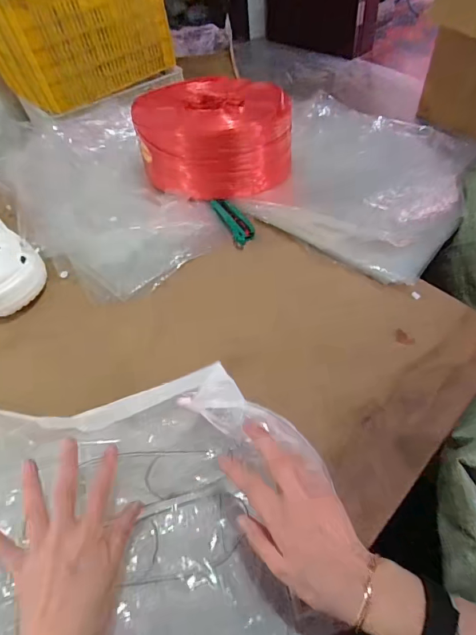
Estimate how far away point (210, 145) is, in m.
0.674
